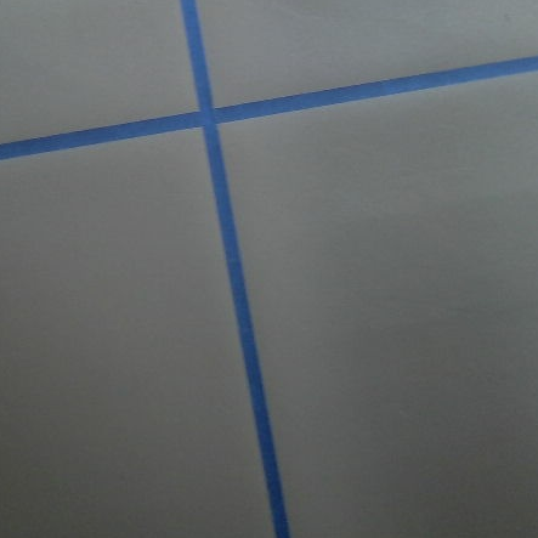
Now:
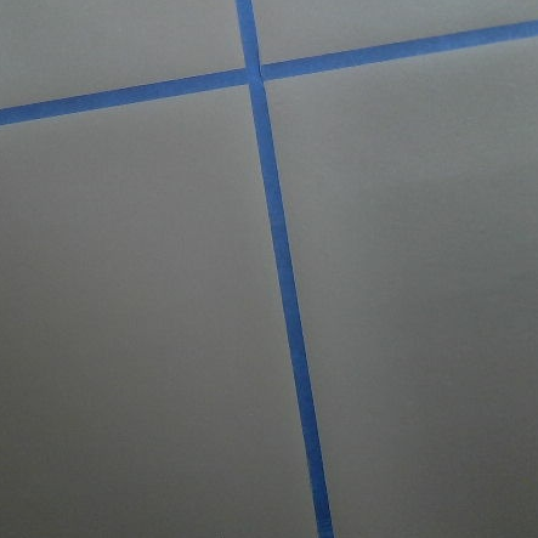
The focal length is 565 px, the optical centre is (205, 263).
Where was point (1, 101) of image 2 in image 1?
out of view
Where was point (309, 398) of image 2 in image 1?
[266, 429]
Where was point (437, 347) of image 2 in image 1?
[388, 377]
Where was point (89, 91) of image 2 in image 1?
[48, 134]
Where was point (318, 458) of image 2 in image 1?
[277, 488]
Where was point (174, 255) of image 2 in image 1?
[133, 292]
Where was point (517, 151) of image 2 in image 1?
[459, 188]
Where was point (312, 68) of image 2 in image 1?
[263, 111]
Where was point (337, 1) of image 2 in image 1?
[285, 49]
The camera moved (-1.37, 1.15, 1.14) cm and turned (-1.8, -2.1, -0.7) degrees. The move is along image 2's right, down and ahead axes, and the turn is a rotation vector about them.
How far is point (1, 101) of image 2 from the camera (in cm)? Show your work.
Match in image 1: out of view, so can't triangulate
Depth ≈ 35.5 cm
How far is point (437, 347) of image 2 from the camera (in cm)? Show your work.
Match in image 1: (388, 377)
Lens distortion: small
Corrected for the turn = (388, 377) rotated by (1.8, 2.1, 0.7) degrees = (409, 362)
Parallax in x = 409 - 437 = -28 px
Pixels from centre = 409 - 205 = 204 px
Depth = (focal length × move right - pixels from centre × move ahead) / parallax = (565 × (-1.37) - 204 × 1.14) / (-28) = (-774.05 - 232.56) / (-28) = -1006.61 / (-28) = 36.0 cm
